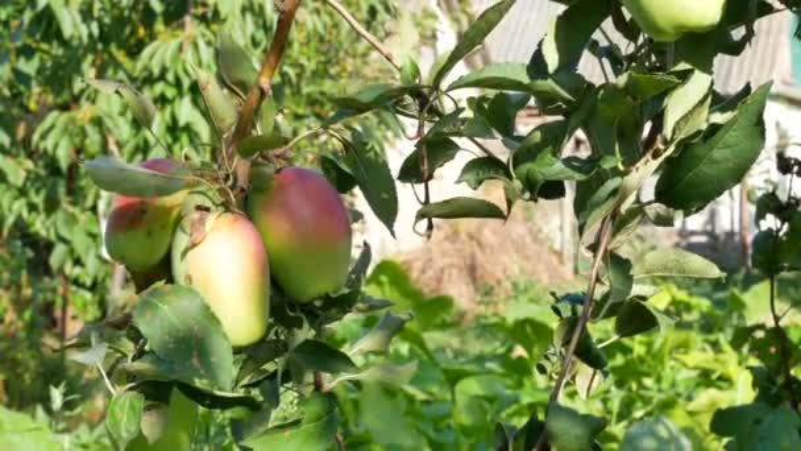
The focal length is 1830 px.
**Question:** Need depth of the fruit cluster at (237,243) from the camera.
a) 108.0 cm
b) 65.9 cm
c) 176.9 cm
**Answer:** a) 108.0 cm

**Question:** Camera-to-leaf with spots at (186,335) range?
a) 150.3 cm
b) 214.0 cm
c) 74.1 cm
d) 105.5 cm
**Answer:** d) 105.5 cm

**Question:** Quick one: depth of the green leaves on branch at (716,158)?
a) 68.6 cm
b) 42.9 cm
c) 109.4 cm
**Answer:** c) 109.4 cm

**Question:** In the actual world, the fruit cluster at (237,243) is how far from the green leaves on branch at (716,158)?
a) 52.0 cm
b) 28.9 cm
**Answer:** b) 28.9 cm

